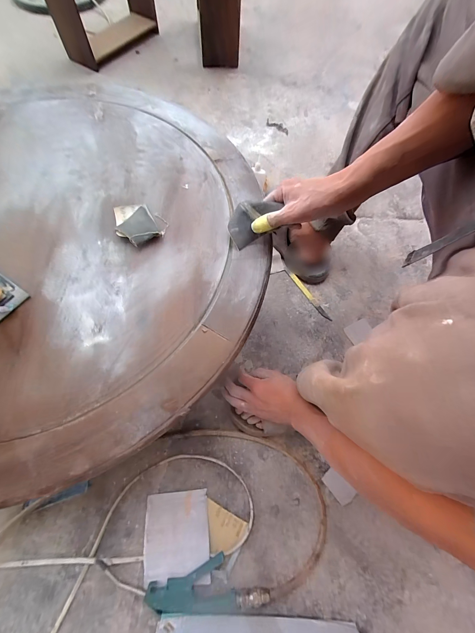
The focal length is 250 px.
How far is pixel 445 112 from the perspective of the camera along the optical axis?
0.932 ft

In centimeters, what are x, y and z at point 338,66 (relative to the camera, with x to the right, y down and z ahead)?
(44.8, -110.1, 109.5)

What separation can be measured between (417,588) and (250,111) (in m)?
1.394

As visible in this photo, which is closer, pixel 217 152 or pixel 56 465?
pixel 56 465

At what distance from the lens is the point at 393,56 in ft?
1.375

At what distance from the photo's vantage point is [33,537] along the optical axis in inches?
17.26

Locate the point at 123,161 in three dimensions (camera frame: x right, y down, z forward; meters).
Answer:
(-0.219, -0.298, 0.477)

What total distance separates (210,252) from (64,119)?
463 mm

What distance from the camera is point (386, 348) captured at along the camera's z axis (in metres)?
0.148

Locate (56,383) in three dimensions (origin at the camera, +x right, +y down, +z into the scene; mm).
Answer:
(-234, 87, 319)

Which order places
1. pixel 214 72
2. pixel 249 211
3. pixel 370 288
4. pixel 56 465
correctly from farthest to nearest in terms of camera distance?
pixel 214 72
pixel 370 288
pixel 249 211
pixel 56 465

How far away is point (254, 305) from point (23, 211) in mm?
427

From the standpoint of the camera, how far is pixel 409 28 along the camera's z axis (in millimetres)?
394

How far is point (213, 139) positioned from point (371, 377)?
21.95 inches

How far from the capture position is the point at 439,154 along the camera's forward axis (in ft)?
1.019

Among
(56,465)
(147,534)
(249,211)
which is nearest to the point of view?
(56,465)

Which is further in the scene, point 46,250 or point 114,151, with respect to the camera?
point 114,151

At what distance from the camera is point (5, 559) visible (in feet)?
1.379

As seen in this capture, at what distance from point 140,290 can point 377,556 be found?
635 mm

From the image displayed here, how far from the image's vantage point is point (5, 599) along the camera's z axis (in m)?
0.412

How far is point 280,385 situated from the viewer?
0.454 metres

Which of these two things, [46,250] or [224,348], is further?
[46,250]

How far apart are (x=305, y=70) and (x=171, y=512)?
5.273 ft
